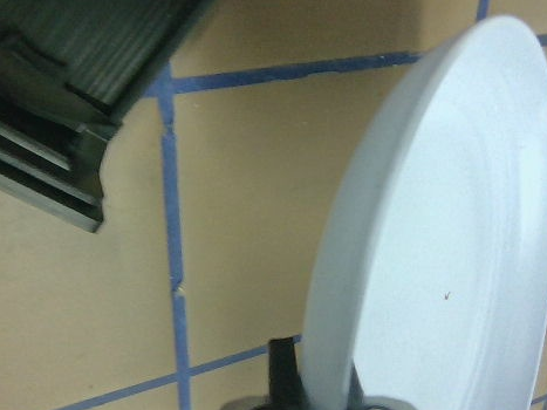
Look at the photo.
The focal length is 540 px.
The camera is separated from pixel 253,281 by 42.4 cm.
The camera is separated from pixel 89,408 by 41.3 cm.
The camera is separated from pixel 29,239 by 33.0 cm.
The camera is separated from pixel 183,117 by 33.5 cm.
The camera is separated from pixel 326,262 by 14.1 cm.
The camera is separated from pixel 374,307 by 23.8 cm.
